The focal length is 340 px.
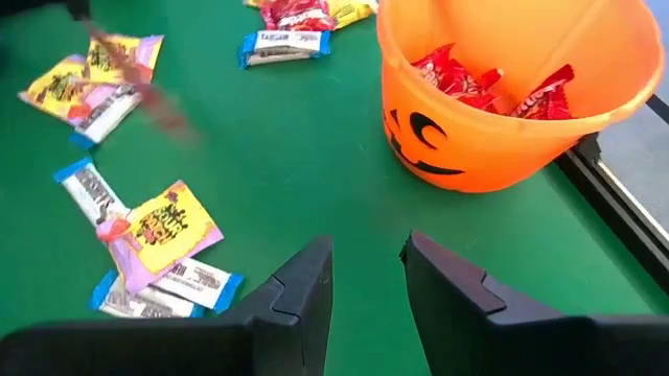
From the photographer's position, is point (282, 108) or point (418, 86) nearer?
point (418, 86)

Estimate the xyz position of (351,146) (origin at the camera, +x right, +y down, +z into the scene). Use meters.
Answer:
(0.011, -0.041, 0.338)

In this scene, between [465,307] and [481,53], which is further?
[481,53]

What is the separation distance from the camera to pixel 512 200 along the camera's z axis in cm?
31.2

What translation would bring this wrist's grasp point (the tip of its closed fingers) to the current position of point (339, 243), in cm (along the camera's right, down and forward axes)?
(-1.2, 3.0, 18.6)

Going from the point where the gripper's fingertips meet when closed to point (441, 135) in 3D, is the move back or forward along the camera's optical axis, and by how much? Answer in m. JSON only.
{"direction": "forward", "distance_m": 0.114}

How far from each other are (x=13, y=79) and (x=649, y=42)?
589 mm

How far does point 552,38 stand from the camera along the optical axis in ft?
0.933

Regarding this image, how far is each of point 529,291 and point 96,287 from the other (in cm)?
35.8

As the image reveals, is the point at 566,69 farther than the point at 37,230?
No

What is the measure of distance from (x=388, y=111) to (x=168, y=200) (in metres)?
0.213

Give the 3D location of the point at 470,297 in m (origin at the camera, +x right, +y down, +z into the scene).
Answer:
(0.025, 0.021, 0.064)

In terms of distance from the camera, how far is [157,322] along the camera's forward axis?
1.37 inches

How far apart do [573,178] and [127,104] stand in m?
0.453

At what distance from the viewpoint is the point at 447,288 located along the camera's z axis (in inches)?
2.80

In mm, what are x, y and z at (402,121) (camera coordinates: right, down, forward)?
(46, -50, 252)

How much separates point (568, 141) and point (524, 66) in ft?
0.495

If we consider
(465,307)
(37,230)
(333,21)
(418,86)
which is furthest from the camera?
(333,21)

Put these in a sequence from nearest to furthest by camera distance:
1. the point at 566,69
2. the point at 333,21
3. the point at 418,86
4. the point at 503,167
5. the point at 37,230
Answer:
the point at 418,86, the point at 503,167, the point at 566,69, the point at 37,230, the point at 333,21

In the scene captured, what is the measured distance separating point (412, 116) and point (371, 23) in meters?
0.235

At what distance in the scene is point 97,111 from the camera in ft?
1.145

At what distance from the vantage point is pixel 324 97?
14.35 inches

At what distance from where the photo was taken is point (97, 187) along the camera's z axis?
0.315m

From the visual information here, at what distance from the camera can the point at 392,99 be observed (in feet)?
0.815

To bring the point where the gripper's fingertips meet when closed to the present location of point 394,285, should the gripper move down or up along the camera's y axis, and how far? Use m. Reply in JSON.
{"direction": "down", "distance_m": 0.062}

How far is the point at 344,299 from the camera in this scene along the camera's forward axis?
0.275 meters

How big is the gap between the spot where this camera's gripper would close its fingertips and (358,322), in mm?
181
